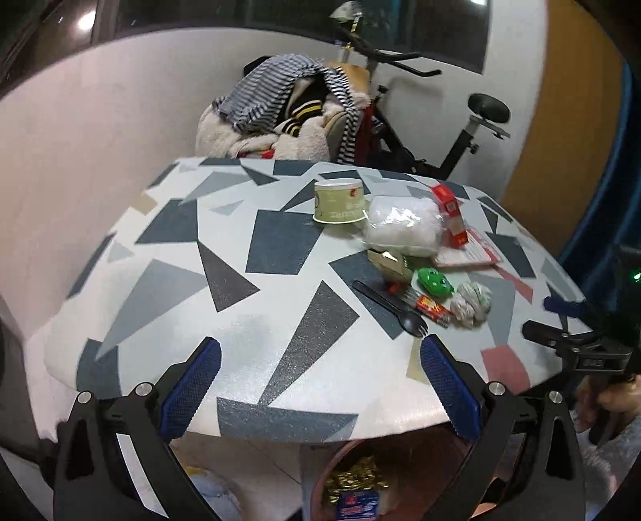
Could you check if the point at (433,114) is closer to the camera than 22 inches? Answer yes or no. No.
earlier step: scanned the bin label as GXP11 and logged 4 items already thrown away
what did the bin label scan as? the bin label scanned as GXP11.
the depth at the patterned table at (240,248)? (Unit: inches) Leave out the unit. 13
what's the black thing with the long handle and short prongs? a plastic fork or spork
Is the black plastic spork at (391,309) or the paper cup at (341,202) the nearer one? black plastic spork
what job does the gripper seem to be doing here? it looks like it's clearing trash off the table into a bin.
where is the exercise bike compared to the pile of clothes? the exercise bike is next to the pile of clothes, behind the table.
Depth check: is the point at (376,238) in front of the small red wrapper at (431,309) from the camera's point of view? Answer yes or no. No.
